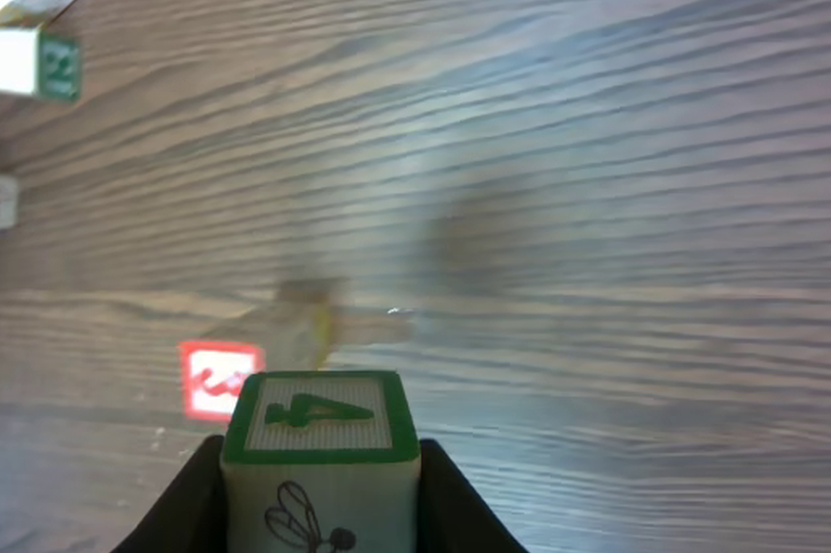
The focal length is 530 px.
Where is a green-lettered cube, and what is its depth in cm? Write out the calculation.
Position in the image: (29, 58)
Opposite edges: (28, 94), (36, 27)
Apparent span = sqrt((36 - 28)^2 + (94 - 27)^2) = 67 px
Actual span: about 3.2 cm
Distance = focal length * actual span / apparent span = 530 * 3.2 / 67 = 25.3 cm
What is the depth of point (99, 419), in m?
0.319
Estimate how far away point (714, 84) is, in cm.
20.9
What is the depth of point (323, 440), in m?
0.080
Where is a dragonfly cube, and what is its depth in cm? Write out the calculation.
Position in the image: (320, 455)
Opposite edges: (221, 469), (418, 469)
Apparent span = 418 - 221 = 197 px
Actual span: about 2.8 cm
Distance = focal length * actual span / apparent span = 530 * 2.8 / 197 = 7.5 cm
